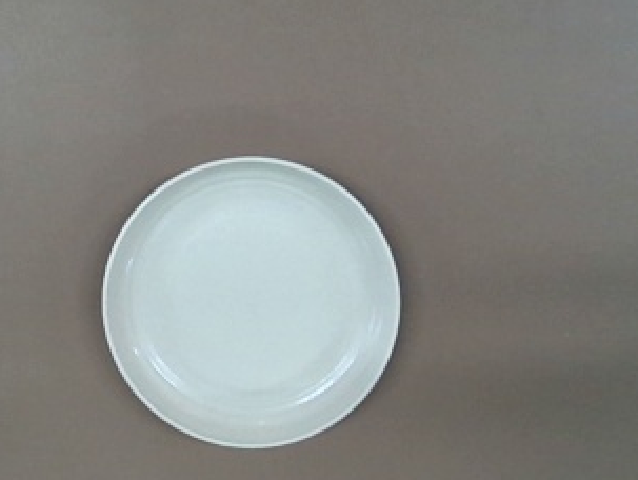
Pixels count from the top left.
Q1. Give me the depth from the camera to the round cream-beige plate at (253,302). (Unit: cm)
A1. 55.9

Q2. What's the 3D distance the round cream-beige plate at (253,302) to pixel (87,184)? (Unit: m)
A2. 0.140

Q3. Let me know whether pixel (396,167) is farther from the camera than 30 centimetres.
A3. Yes

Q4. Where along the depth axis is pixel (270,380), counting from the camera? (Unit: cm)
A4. 56.8

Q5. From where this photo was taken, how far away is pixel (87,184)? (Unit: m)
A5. 0.546

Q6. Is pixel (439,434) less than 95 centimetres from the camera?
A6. Yes

